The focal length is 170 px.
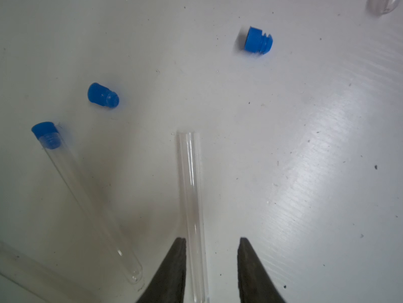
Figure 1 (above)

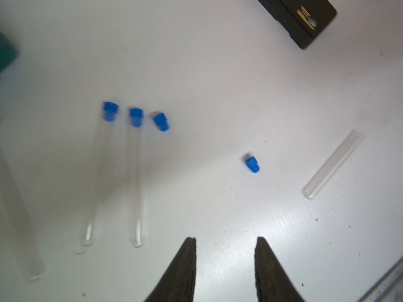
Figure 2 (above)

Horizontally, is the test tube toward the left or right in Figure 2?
left
